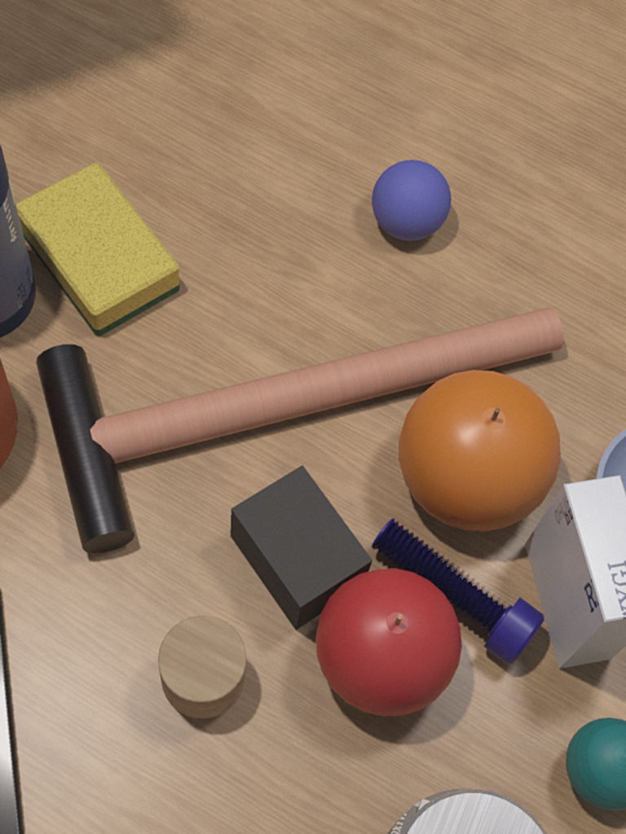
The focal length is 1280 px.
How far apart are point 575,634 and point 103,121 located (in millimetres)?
412

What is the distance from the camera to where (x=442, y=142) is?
0.784 m

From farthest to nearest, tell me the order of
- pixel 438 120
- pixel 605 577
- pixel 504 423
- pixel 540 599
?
pixel 438 120
pixel 540 599
pixel 504 423
pixel 605 577

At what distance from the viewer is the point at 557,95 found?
806 millimetres

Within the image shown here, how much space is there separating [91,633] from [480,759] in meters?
0.202

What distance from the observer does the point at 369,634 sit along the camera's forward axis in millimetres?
584

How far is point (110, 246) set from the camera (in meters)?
0.705

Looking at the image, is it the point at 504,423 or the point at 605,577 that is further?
the point at 504,423

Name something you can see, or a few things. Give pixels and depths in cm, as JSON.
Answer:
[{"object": "hammer", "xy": [248, 406], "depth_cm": 67.2}, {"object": "ball", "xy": [599, 763], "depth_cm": 58.9}]

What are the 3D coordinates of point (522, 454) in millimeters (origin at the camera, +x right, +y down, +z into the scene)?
(102, 18, 618)

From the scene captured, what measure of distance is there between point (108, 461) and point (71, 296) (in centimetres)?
10.8

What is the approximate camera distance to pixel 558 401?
713mm

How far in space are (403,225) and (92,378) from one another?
0.194m

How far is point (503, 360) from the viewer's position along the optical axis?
2.310 feet

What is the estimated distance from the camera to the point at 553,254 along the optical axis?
29.71 inches

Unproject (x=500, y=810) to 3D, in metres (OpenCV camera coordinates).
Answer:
(0.076, 0.159, 0.515)

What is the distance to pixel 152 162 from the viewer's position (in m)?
0.763

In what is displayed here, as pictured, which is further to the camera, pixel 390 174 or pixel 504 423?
pixel 390 174
